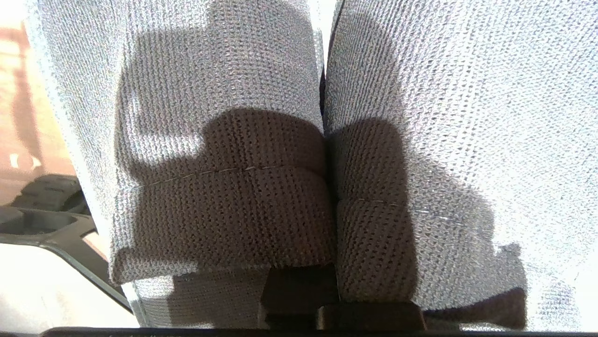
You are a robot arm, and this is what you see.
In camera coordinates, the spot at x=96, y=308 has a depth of 0.274 metres.
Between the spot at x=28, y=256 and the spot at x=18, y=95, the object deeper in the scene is the spot at x=18, y=95.
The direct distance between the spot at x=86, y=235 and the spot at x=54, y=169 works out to 0.280 metres.
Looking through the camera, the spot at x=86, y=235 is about 0.298 metres away.
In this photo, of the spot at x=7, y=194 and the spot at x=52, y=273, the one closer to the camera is the spot at x=52, y=273.
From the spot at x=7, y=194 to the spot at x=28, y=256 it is 0.343 metres.
